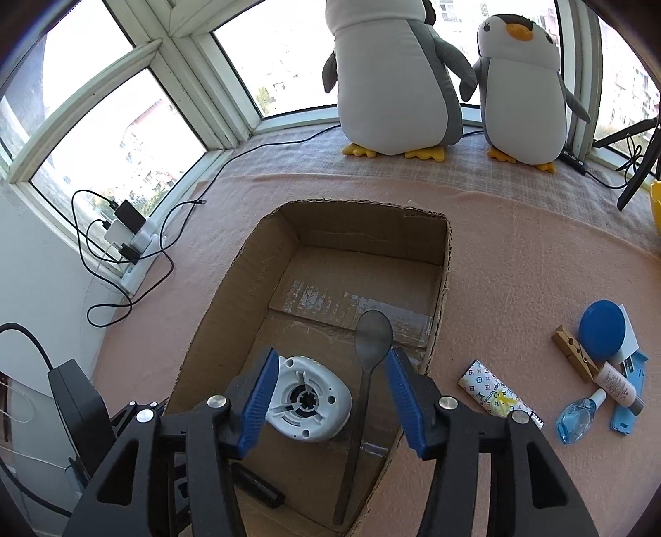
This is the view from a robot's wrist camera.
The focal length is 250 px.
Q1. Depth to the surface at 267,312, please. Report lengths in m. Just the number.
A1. 0.25

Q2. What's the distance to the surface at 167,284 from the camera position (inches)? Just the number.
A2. 14

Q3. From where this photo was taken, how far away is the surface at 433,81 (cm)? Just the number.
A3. 21

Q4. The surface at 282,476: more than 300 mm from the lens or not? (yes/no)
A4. no

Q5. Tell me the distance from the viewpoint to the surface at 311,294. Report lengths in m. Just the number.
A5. 0.24

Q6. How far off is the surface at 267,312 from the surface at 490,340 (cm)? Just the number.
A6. 21

